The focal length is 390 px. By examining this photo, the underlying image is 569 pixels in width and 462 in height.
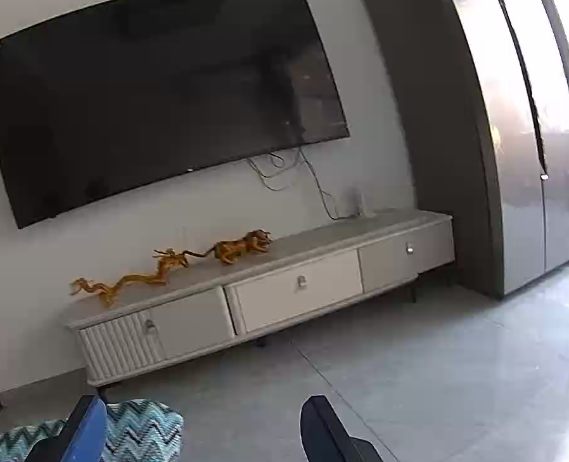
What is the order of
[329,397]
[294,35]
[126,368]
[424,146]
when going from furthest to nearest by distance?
[424,146] > [294,35] > [126,368] > [329,397]

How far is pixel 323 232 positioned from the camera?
182.9 centimetres

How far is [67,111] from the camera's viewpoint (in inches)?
54.85

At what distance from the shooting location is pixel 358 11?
6.201 feet

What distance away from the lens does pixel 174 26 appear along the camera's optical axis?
151.5 cm

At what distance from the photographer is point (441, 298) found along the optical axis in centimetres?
183.8

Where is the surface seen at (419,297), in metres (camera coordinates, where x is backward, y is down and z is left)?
(-1.904, 0.310, -0.699)

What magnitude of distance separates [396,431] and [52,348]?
150.6 cm

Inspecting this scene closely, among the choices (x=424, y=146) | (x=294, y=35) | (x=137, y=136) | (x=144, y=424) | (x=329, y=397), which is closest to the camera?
(x=144, y=424)

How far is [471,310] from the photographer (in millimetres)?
1661

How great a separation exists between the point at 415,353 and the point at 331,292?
0.450m

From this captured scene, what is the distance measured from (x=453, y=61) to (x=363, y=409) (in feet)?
4.826

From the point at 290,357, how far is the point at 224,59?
1321 millimetres

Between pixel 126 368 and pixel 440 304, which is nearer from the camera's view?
pixel 126 368

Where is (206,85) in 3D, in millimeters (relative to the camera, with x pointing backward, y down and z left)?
(-1598, -643, 306)

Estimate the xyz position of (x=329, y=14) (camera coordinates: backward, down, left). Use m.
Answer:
(-1.834, -1.145, -0.290)

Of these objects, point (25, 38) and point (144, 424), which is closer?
point (144, 424)

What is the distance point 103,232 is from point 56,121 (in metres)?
0.528

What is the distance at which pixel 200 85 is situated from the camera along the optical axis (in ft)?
5.213

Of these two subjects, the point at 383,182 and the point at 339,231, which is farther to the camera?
the point at 383,182

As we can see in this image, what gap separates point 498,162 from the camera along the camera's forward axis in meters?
1.510

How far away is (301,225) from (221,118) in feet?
2.049

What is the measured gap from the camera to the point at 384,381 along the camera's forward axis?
50.50 inches
